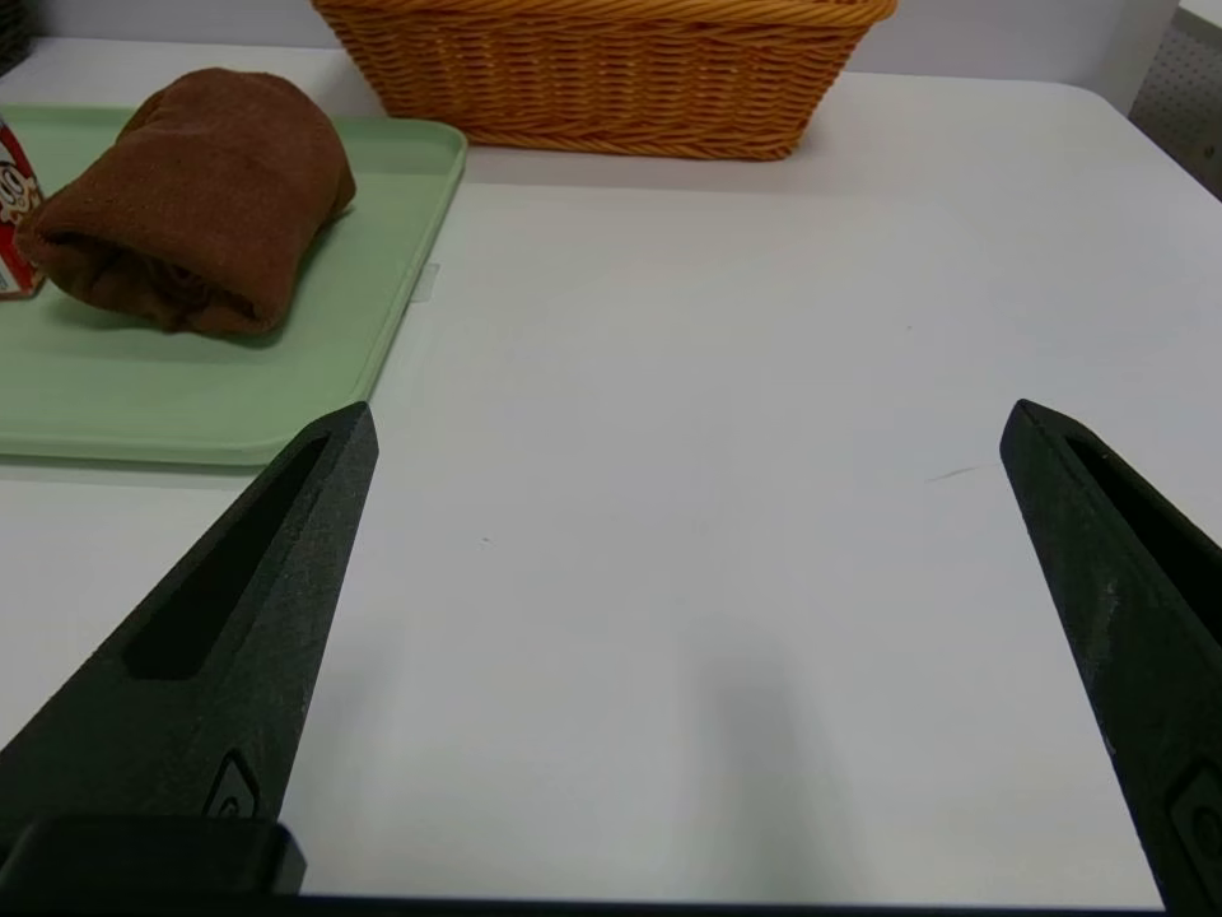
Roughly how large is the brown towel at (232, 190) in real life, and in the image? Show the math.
True span ≈ 11.5 cm
Opposite edges: (114, 309), (317, 107)
Span in the image = sqrt((317 - 114)^2 + (309 - 107)^2) = 286 px
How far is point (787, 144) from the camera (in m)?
0.45
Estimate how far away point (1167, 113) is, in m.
0.93
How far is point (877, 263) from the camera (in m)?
0.37
